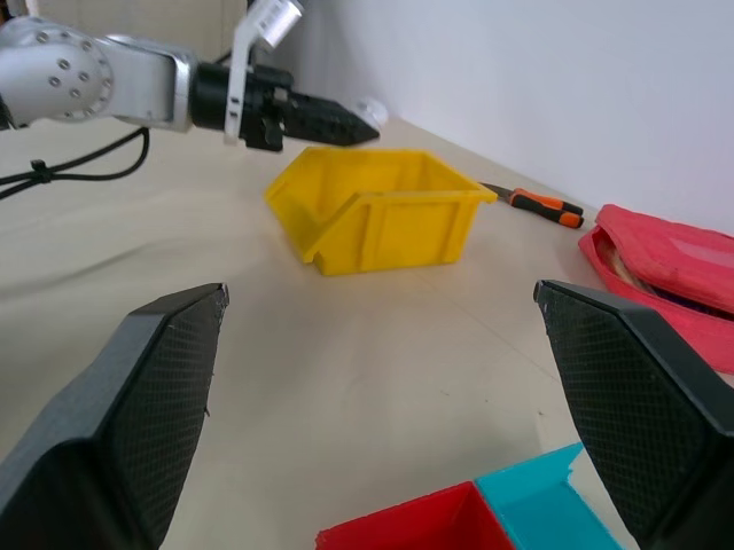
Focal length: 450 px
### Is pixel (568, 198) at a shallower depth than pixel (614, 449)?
nope

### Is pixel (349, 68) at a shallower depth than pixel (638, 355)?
nope

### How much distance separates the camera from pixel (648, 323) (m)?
0.072 metres

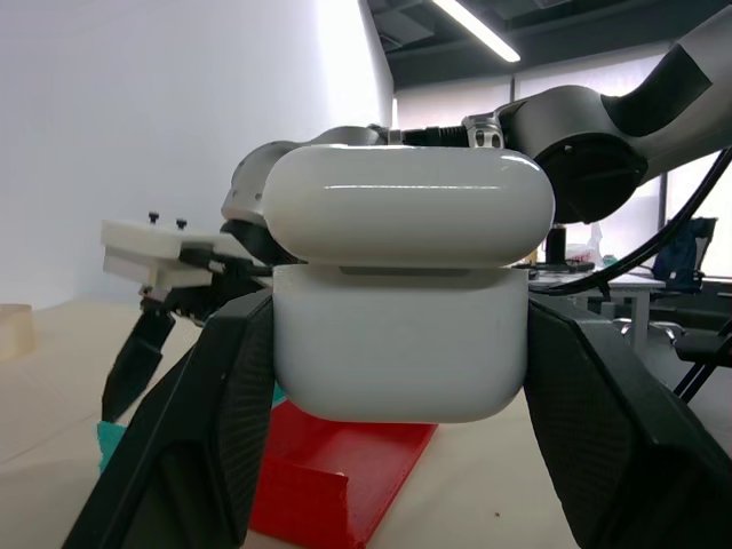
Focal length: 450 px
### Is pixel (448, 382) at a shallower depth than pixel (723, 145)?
yep

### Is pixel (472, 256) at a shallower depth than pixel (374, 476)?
yep

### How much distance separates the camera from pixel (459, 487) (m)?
0.260 metres

